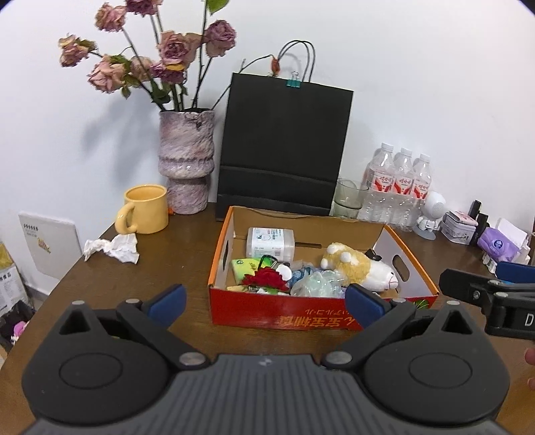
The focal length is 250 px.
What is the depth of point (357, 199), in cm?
58.1
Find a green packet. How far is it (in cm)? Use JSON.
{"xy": [242, 266], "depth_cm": 39.4}
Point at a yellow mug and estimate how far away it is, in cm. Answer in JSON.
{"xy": [143, 213], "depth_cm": 45.4}
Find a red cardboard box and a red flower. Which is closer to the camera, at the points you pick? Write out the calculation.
Red cardboard box: at (233, 309), depth ≈ 29.0 cm
Red flower: at (264, 277), depth ≈ 34.1 cm
Comparison: 29.0 < 34.1
Closer: red cardboard box
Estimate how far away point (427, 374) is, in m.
0.044
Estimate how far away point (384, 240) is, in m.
0.485
